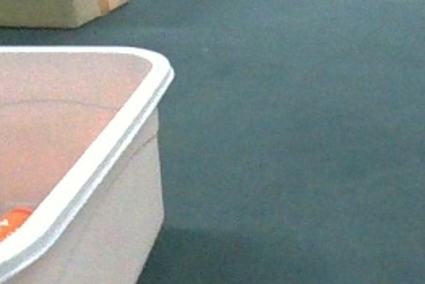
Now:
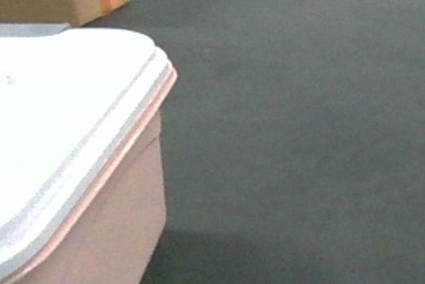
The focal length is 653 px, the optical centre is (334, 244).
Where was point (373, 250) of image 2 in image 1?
[370, 248]
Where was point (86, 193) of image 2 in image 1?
[84, 191]
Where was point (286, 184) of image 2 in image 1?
[283, 182]
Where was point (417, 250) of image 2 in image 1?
[414, 248]
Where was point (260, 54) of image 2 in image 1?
[258, 53]
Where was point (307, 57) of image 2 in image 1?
[305, 57]
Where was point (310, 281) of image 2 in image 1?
[307, 278]
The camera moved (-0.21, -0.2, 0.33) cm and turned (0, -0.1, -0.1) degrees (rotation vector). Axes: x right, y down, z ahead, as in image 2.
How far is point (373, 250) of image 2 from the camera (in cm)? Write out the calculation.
In image 1: (370, 248)
Lens distortion: small
Without the rotation = (370, 248) rotated by (0, 0.1, 0.1) degrees = (371, 248)
Shift in x = 371 − 373 = -2 px, too small to triangulate
Estimated depth ≈ 54.3 cm
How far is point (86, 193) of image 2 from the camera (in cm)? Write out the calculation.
In image 1: (84, 191)
Lens distortion: small
Without the rotation = (84, 191) rotated by (0, 0.1, 0.1) degrees = (85, 191)
Shift in y = 191 − 193 = -2 px, too small to triangulate
Estimated depth ≈ 31.9 cm
